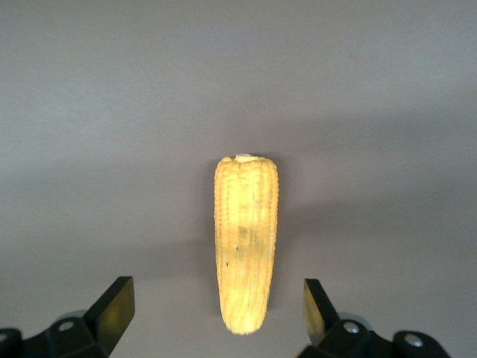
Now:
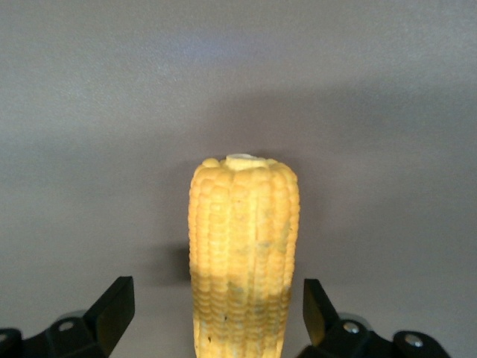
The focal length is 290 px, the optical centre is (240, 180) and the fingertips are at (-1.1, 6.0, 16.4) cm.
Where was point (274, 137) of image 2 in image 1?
[264, 144]
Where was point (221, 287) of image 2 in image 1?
[235, 229]
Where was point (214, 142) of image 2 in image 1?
[227, 148]
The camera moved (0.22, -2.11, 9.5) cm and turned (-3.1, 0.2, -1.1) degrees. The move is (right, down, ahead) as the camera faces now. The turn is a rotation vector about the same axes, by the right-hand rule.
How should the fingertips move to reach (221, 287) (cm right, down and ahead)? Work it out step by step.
Match in image 1: (235, 229)
Lens distortion: small
With the camera's turn undone = (235, 229) rotated by (3.1, -0.2, 1.1) degrees = (233, 213)
Parallax in y = 213 − 287 = -74 px
Pixels from centre = 213 − 180 = 33 px
Depth = (focal length × move down − pixels from centre × move ahead) / parallax = (290 × (-2.11) − 33 × 9.5) / (-74) = (-611.9 − 313.5) / (-74) = -925.4 / (-74) = 12.5 cm
Right of the camera = (x − centre x) × depth / focal length = (221 − 240) × 12.5 / 290 = -0.8 cm
Down from the camera = (y − centre y) × depth / focal length = (287 − 180) × 12.5 / 290 = 4.6 cm
From the fingertips = (right, down, depth) − fingertips = (-0.8, 4.6, 12.5) − (-1.1, 6.0, 16.4) = (0.3, -1.4, -3.9) cm
Is that point where the fingertips would close? maybe
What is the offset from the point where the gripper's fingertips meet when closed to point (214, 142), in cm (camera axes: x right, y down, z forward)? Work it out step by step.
Match in image 1: (227, 148)
Lens distortion: small
With the camera's turn undone = (227, 148) rotated by (3.1, -0.2, 1.1) degrees = (227, 132)
Parallax in x = 227 − 214 = 13 px
Pixels from centre = 227 − 240 = -13 px
Depth = (focal length × move right − pixels from centre × move ahead) / parallax = (290 × 0.22 − (-13) × 9.5) / 13 = (63.8 − (-123.5)) / 13 = 187.3 / 13 = 14.4 cm
Right of the camera = (x − centre x) × depth / focal length = (214 − 240) × 14.4 / 290 = -1.3 cm
Down from the camera = (y − centre y) × depth / focal length = (142 − 180) × 14.4 / 290 = -1.9 cm
From the fingertips = (right, down, depth) − fingertips = (-1.3, -1.9, 14.4) − (-1.1, 6.0, 16.4) = (-0.2, -7.9, -2.0) cm
Is that point where the fingertips would close? no
